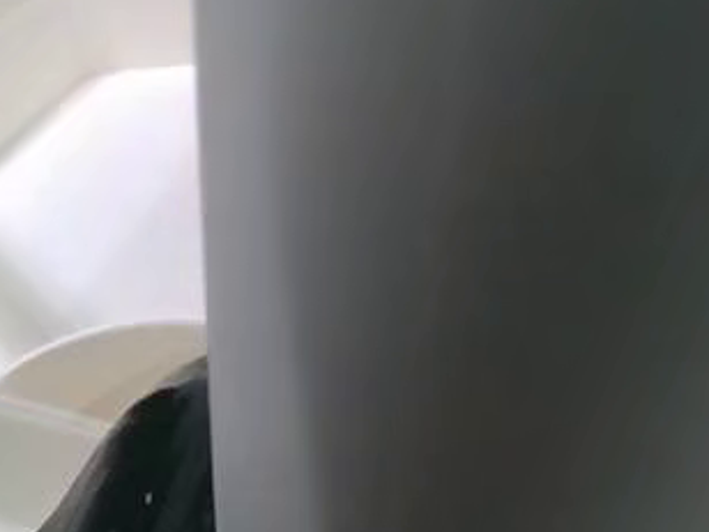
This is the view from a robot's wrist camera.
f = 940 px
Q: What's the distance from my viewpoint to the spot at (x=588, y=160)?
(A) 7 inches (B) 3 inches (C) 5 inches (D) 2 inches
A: D
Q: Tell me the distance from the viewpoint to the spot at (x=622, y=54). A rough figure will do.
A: 2 inches
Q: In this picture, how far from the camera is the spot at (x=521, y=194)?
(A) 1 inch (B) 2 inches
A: B
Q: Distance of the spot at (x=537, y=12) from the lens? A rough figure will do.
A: 2 inches
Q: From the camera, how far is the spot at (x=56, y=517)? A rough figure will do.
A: 3 inches
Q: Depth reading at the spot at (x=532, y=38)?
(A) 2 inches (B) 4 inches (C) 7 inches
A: A
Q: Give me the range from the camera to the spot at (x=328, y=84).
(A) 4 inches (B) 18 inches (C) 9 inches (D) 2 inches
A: D
